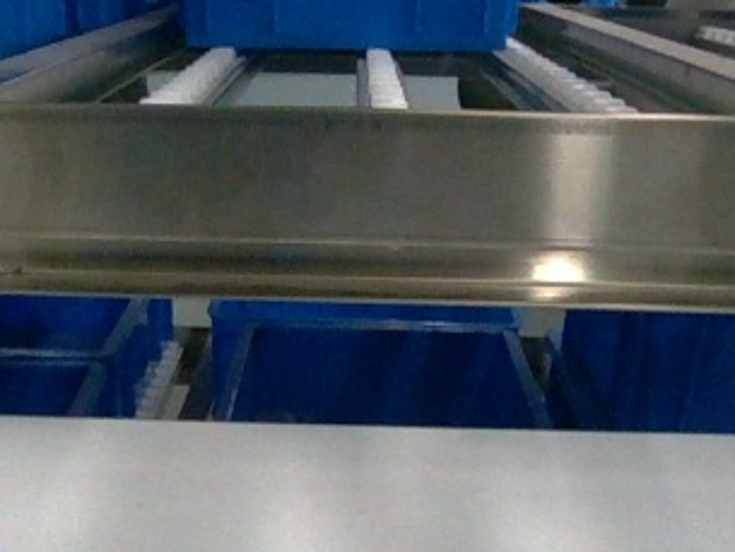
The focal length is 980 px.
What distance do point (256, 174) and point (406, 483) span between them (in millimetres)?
180

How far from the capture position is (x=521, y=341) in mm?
1210

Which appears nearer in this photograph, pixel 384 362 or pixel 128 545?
pixel 128 545

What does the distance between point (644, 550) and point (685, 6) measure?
1231 mm

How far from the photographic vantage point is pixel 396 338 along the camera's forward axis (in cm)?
118.0

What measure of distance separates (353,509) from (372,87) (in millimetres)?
348

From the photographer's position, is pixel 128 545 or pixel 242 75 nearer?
pixel 128 545

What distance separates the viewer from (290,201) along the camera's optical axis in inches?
19.56

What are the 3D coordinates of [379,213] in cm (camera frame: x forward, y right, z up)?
(50.1, 0.5, 3.1)

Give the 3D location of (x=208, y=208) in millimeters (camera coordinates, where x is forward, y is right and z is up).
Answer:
(497, -81, 34)

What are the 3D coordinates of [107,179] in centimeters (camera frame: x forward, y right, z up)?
(48.8, -13.1, 4.8)

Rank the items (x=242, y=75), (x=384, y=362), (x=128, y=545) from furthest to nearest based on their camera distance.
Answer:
(x=384, y=362) → (x=242, y=75) → (x=128, y=545)

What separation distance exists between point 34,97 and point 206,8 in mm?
340

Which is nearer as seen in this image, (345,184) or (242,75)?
(345,184)

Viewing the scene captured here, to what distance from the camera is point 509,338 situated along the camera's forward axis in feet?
3.841

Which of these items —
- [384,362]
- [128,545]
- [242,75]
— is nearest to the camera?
[128,545]

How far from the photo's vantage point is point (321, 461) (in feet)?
1.737

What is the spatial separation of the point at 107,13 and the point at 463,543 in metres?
0.659

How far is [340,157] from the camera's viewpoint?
1.605 ft

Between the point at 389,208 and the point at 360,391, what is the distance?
0.720 metres

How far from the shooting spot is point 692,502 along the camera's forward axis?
1.690 ft

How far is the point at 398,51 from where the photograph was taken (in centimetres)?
95.7

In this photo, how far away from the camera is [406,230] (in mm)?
504
